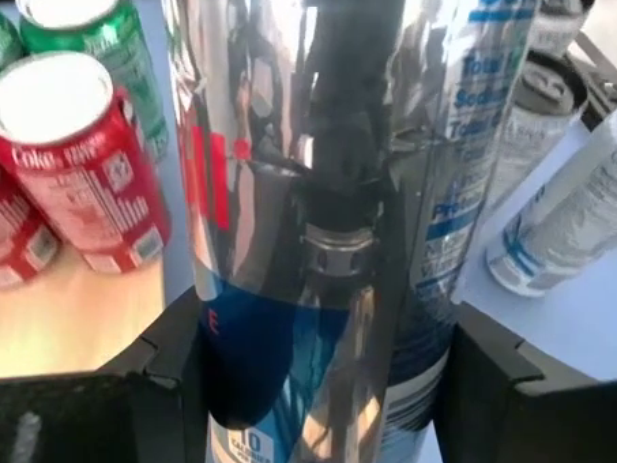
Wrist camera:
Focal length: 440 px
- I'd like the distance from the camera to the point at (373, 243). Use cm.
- roughly 6.4 centimeters
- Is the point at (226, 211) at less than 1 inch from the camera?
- no
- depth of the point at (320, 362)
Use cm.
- roughly 7.2 centimeters
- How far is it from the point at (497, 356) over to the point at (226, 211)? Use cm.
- roughly 5.2 centimeters
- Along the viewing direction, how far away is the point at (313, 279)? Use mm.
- roughly 66 millimeters
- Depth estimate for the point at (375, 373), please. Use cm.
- roughly 7.5 centimeters
